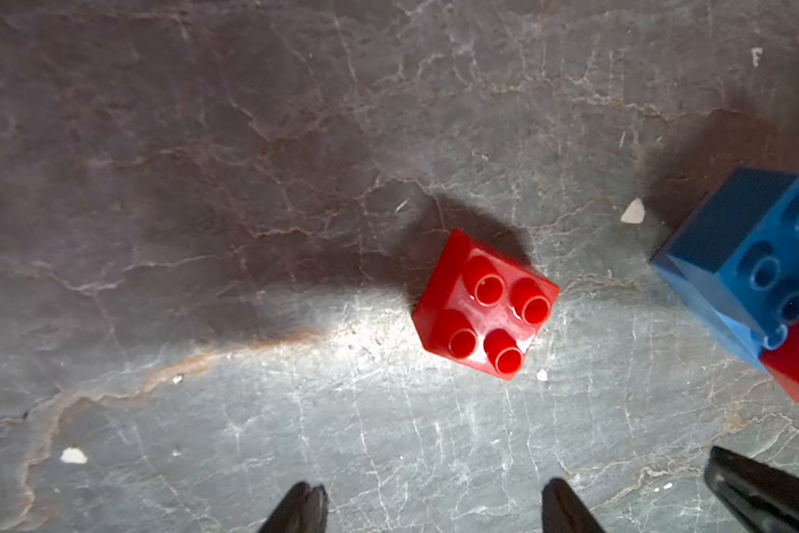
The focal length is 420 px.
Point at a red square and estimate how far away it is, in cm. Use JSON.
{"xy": [484, 308], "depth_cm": 11.8}
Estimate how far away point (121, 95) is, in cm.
10.0
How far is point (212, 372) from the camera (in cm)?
12.6
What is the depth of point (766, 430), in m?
0.196
